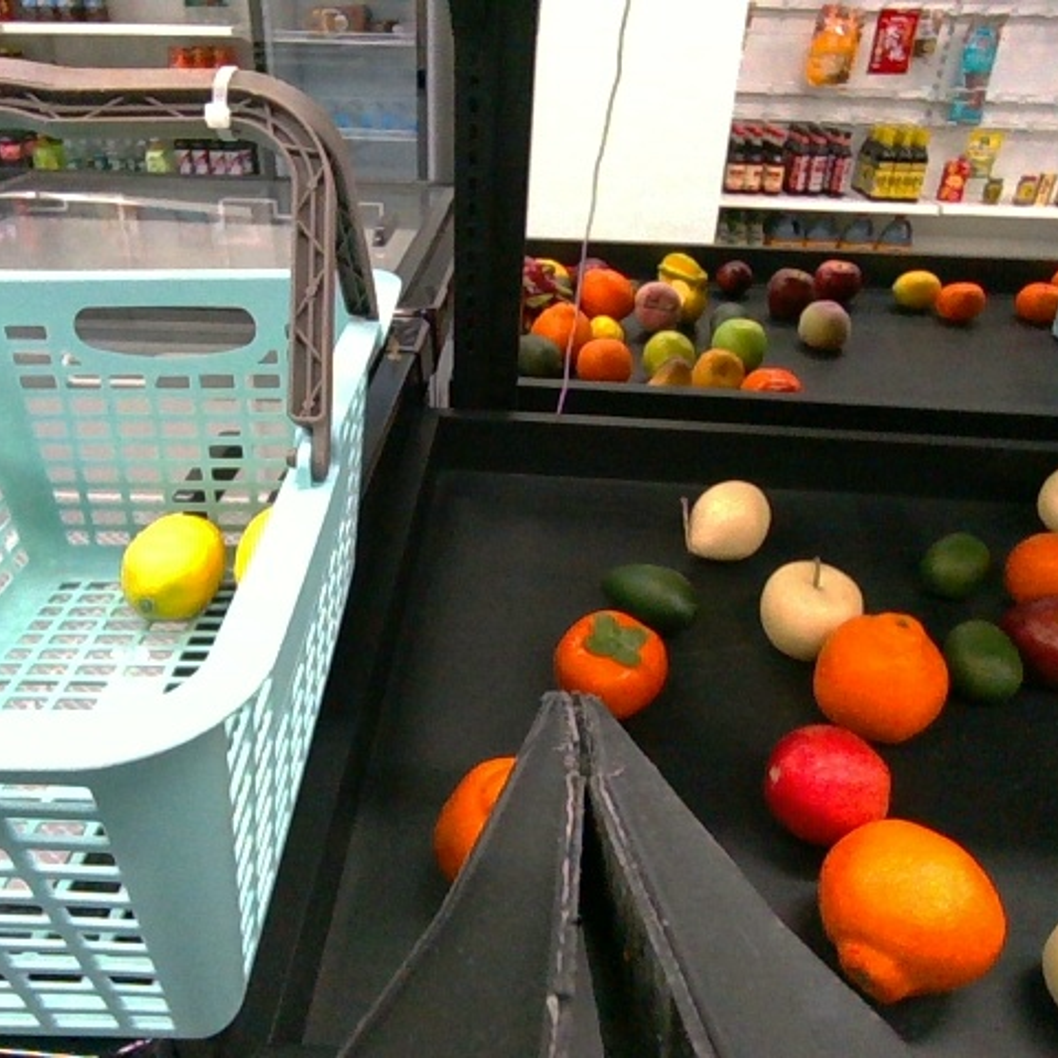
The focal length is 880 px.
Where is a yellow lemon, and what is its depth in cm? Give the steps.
Position in the image: (175, 565)
Opposite edges: (173, 514), (173, 620)
Size in the image = 620 - 514 = 106 px
Actual size: about 6.3 cm
Depth = focal length * actual size / size in the image = 880 * 6.3 / 106 = 52.3 cm
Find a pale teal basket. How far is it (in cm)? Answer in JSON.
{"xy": [73, 752], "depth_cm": 18.4}
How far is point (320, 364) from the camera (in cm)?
28.0
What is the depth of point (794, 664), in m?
0.738
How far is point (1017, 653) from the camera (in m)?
0.707
